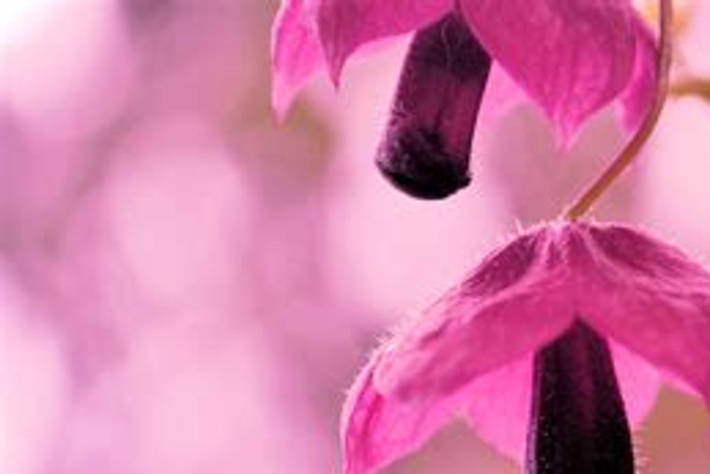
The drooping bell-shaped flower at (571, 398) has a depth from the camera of 341 millimetres.
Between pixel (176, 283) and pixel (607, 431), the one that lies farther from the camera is pixel (176, 283).
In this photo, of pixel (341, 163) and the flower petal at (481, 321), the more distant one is pixel (341, 163).
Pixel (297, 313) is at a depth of 599 millimetres.
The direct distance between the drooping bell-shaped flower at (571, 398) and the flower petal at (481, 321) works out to 25 millimetres.
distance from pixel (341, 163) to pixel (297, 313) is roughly 35 millimetres
